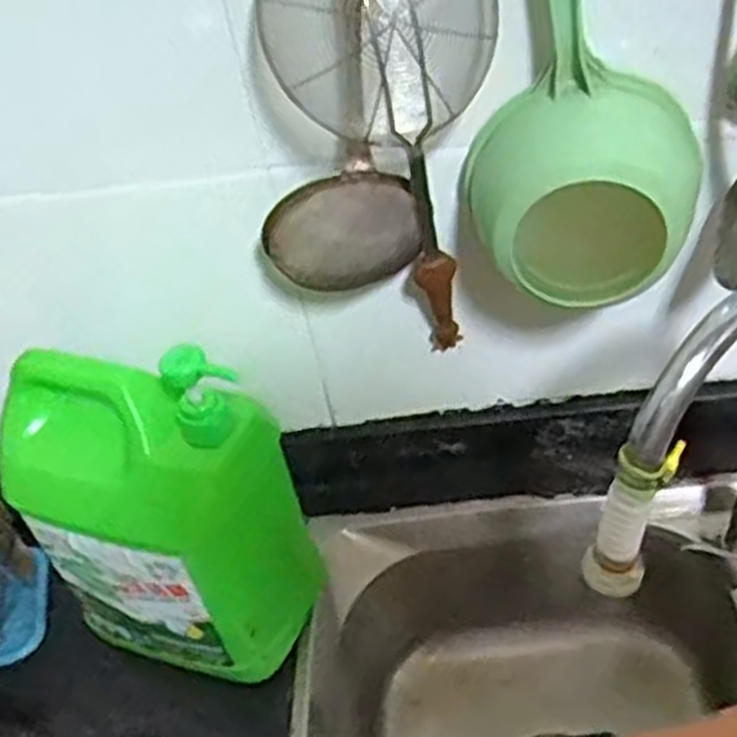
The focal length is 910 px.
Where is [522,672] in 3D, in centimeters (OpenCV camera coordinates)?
(15.8, 30.8, 92.0)

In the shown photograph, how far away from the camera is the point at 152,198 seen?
0.740 meters

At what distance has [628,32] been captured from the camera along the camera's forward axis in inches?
31.33

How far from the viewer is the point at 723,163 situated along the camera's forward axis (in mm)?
674

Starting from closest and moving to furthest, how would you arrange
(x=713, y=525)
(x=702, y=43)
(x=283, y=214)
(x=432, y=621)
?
1. (x=283, y=214)
2. (x=702, y=43)
3. (x=713, y=525)
4. (x=432, y=621)

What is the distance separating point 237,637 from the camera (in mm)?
723

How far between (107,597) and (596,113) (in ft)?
1.693

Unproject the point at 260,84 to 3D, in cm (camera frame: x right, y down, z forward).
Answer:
(-7.5, -20.1, 64.5)

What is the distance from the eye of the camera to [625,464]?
542 mm

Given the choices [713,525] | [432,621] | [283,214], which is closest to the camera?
[283,214]

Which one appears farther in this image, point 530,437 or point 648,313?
point 530,437

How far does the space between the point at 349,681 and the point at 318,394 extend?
264 millimetres

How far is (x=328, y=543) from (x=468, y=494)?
0.149m

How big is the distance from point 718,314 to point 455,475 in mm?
381

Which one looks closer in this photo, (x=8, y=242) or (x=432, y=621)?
(x=8, y=242)

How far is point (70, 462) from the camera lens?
66.2 centimetres

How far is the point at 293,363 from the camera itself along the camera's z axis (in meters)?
0.843

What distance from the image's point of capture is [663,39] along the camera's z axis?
2.547 ft

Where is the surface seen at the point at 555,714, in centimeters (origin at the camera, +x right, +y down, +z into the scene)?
(18.9, 34.8, 91.2)

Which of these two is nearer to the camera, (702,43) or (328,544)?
(702,43)

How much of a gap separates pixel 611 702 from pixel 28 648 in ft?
1.788

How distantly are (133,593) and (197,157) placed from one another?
33.7 cm

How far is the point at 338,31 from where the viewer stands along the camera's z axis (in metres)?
0.570
